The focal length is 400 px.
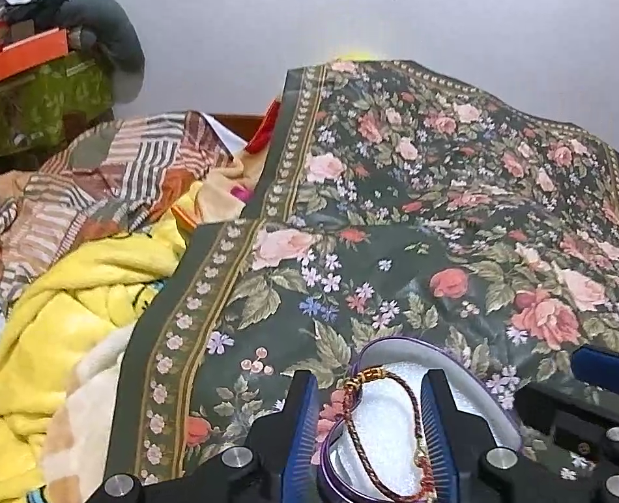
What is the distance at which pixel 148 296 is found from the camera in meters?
0.360

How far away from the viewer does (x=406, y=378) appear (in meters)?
0.204

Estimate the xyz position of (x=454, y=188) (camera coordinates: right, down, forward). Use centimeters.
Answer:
(20.0, -9.0, 52.9)

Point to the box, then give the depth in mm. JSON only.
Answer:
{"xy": [343, 498], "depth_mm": 153}

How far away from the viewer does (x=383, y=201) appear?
52.3cm

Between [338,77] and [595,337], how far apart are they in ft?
1.826

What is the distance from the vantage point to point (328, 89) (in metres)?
0.617

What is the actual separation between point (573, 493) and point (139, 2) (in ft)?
5.677

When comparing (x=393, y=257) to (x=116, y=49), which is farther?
(x=116, y=49)

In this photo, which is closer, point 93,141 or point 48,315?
point 48,315

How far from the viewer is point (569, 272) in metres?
0.301

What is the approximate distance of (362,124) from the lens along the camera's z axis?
598mm

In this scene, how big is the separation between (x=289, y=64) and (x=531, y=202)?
3.852 ft

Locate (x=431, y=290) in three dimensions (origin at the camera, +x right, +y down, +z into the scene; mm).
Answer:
(86, 27, 274)

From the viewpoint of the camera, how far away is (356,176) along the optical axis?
0.525 metres

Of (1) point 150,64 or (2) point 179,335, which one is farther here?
(1) point 150,64

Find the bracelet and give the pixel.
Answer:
(370, 448)

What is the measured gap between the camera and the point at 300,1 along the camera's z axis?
4.042 feet

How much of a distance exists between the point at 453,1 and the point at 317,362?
1409mm
